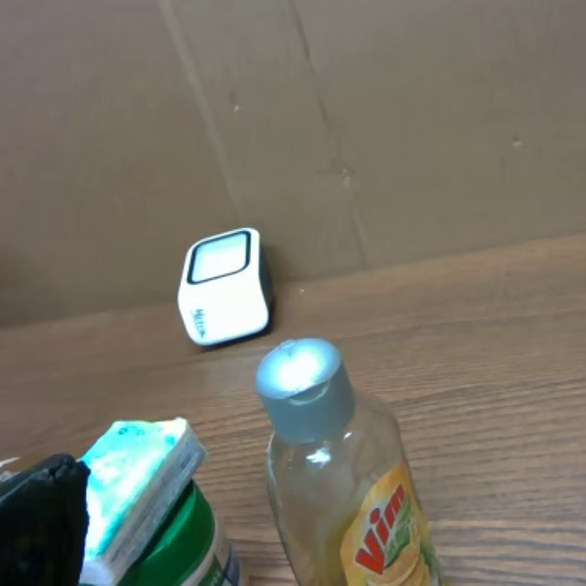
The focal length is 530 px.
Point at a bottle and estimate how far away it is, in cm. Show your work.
Position in the image: (342, 494)
Edges: (270, 491), (402, 451)
Size in the image = √((402 − 270)² + (491 − 451)²) = 138 px
True size ≈ 5.1 cm
Depth = focal length × true size / size in the image = 530 × 5.1 / 138 = 19.6 cm
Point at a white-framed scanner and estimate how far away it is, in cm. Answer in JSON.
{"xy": [227, 279], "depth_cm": 55.5}
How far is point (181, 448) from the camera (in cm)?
25.3
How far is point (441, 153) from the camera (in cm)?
57.6
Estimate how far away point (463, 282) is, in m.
0.559
